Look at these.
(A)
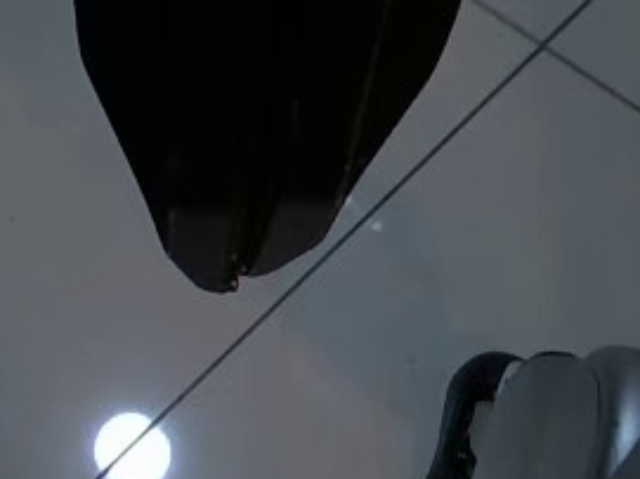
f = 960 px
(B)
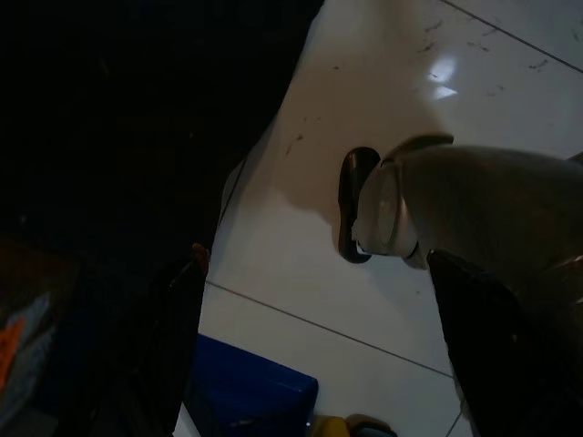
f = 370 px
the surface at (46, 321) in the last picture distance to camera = 17.9 inches
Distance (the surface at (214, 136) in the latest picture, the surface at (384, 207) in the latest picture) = 12.1 inches
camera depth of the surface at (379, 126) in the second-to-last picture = 3.1 inches
